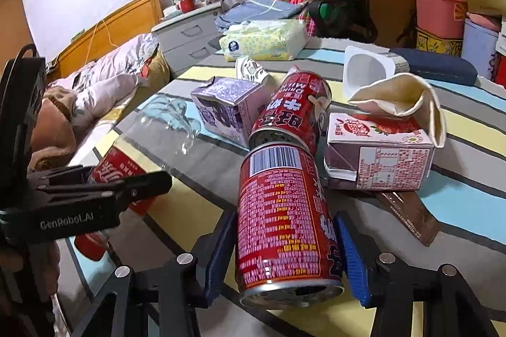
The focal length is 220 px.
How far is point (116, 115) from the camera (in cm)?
62.7
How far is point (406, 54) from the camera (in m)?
0.250
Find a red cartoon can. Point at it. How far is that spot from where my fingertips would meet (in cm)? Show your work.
Where the fingertips would meet: at (284, 222), depth ≈ 12.9 cm
Red cartoon can: at (289, 262), depth ≈ 7.6 cm
Forward = object depth − fingertip depth = 7.6 − 12.9 = -5.3 cm
Right of the fingertips ≈ 0.1 cm
Down from the fingertips ≈ 0.1 cm
Distance = √(forward² + right² + down²) = √((-5.3)² + 0.1² + 0.1²) = 5.3 cm
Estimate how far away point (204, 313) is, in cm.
10.8
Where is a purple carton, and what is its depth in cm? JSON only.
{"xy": [229, 104], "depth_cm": 16.9}
